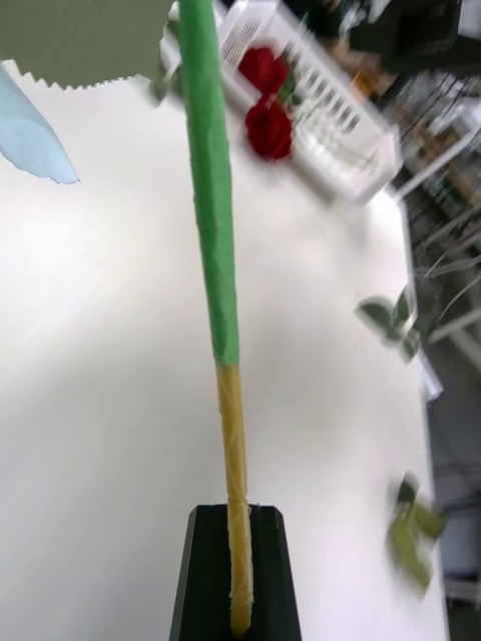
Estimate the distance between the camera and the spot at pixel [316, 161].
67 cm

How far is the spot at pixel [369, 573] from the spot at pixel [195, 322]?
26 cm

Estimate the extra distance from the camera to the spot at pixel [353, 125] compared with the spot at pixel [195, 322].
49 cm

Find out if the spot at pixel [348, 179] is farther than 130 cm from the camera
nope

